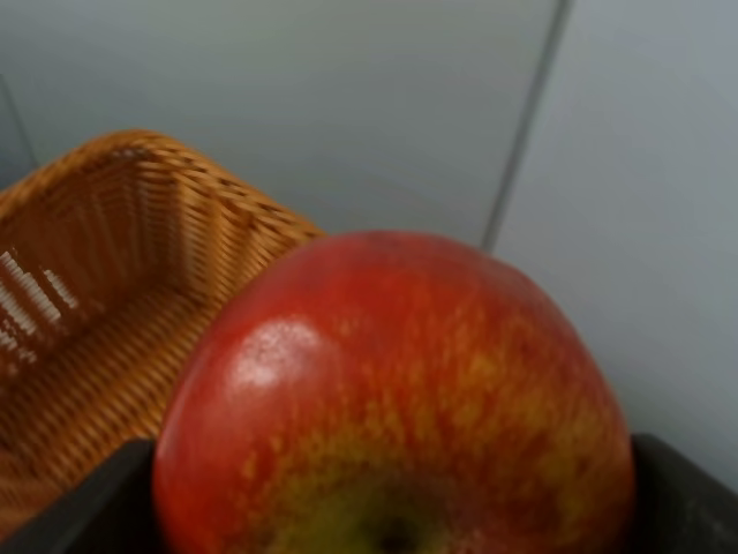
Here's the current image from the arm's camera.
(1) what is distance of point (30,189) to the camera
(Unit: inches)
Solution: 14.3 in
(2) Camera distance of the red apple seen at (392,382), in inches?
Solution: 3.5 in
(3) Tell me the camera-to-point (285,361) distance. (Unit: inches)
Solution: 3.6 in
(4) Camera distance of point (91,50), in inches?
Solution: 22.0 in
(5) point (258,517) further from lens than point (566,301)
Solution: no
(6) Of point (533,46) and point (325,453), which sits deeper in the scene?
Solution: point (533,46)
